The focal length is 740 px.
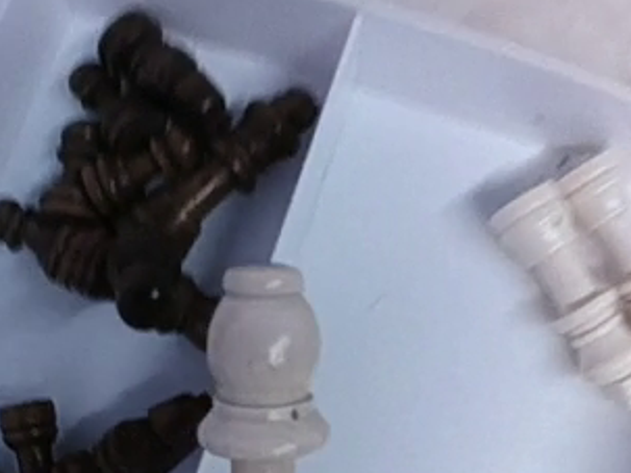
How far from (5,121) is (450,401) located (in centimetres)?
12.9

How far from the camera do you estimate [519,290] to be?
6.76 inches

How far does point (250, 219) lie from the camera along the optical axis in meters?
0.17

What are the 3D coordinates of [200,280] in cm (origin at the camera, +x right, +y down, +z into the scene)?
(-2.7, 1.0, 17.0)

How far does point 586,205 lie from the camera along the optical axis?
0.542 feet

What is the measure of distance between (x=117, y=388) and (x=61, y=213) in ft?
0.14

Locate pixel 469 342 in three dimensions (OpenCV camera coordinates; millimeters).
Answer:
(36, 24, 169)

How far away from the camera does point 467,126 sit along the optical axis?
18.2 cm

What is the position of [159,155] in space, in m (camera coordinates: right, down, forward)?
(-0.035, -0.019, 0.163)

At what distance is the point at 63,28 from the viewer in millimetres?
187

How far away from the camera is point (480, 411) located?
165 millimetres

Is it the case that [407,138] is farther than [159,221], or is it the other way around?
[407,138]

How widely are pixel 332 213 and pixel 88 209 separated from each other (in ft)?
0.19

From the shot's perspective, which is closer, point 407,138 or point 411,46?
point 411,46

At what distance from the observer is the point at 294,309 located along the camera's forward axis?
0.269 feet

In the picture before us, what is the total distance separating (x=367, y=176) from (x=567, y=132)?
0.164 feet

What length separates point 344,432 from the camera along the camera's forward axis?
0.16 metres

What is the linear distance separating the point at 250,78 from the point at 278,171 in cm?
2.7

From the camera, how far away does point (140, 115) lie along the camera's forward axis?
167mm

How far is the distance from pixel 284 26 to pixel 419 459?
0.10 m
